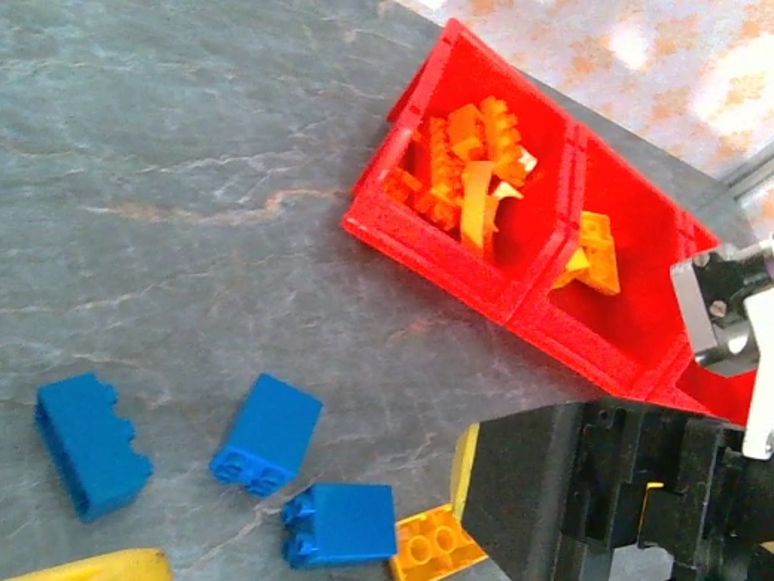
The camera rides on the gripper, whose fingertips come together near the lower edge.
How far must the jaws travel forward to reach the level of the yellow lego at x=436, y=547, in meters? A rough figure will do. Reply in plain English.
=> Depth-wise, along the approach, the yellow lego at x=436, y=547 lies in front of the fingers by 0.15 meters.
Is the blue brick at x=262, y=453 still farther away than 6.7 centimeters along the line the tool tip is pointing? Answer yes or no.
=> Yes
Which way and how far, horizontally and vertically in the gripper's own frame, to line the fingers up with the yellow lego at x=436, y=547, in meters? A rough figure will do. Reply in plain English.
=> Aligning the claw with the yellow lego at x=436, y=547 in gripper coordinates takes 0.01 meters to the left and 0.13 meters down.
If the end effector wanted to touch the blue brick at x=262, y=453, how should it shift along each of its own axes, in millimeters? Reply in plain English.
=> Using the gripper's own axes, the move from the fingertips to the blue brick at x=262, y=453 is 81 millimeters to the left, 70 millimeters down and 133 millimeters forward.
